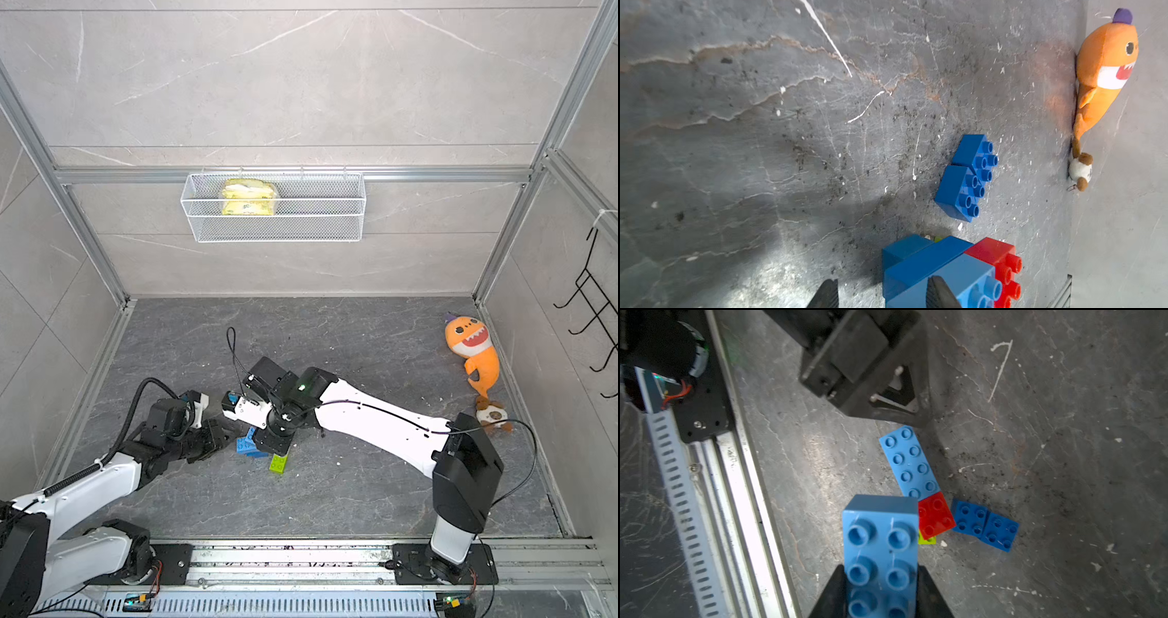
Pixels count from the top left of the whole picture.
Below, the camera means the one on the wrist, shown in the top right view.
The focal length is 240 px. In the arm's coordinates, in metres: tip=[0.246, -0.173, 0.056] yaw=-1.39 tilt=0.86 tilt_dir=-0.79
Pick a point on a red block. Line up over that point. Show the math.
Red block: at (991, 254)
Going straight down, the gripper lands at: (824, 259)
Gap right in the image: about 0.082 m
Gap up in the image: about -0.005 m, after correcting for the viewing angle (in raw pixels, the point is above the landing spot)
Image right, in the arm's axes = (cos(yaw), sin(yaw)) = (cos(-1.39), sin(-1.39)) = (0.180, -0.984)
Image up, in the arm's axes = (-sin(yaw), cos(yaw)) = (0.984, 0.180)
Move = gap right * image right + gap up * image up = 0.082 * (0.180, -0.984) + (-0.005) * (0.984, 0.180) = (0.010, -0.082) m
Goal = tip + move = (0.246, -0.173) + (0.010, -0.082) = (0.256, -0.255) m
Distance to move = sqrt(0.010^2 + (-0.082)^2) = 0.083 m
Lined up already (within 0.02 m)? 0.083 >= 0.02, so no
